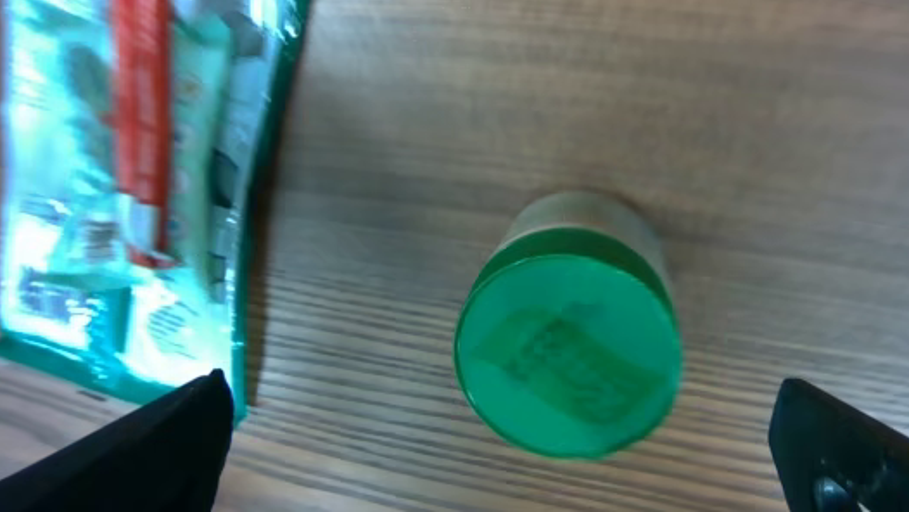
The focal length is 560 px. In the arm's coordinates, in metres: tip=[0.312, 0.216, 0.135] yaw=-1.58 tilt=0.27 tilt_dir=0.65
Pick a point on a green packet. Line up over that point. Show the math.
Green packet: pixel (123, 327)
Spot straight below the gripper: (539, 280)
Offset right in the picture ~ -0.218 m
Offset up in the picture ~ -0.070 m
Picture right, in the arm's axes = (cos(yaw), sin(yaw)) = (cos(-1.58), sin(-1.58)) = (-0.009, -1.000)
Picture up, in the arm's axes = (-sin(yaw), cos(yaw)) = (1.000, -0.009)
Move = offset right * picture right + offset up * picture up = -0.218 * (-0.009, -1.000) + (-0.070) * (1.000, -0.009) = (-0.068, 0.219) m
New position = tip + move = (0.312, 0.216) + (-0.068, 0.219) = (0.244, 0.435) m
Length of the move = sqrt((-0.068)**2 + 0.219**2) = 0.229 m
Lined up before the move (within 0.02 m)? 0.229 >= 0.02, so no
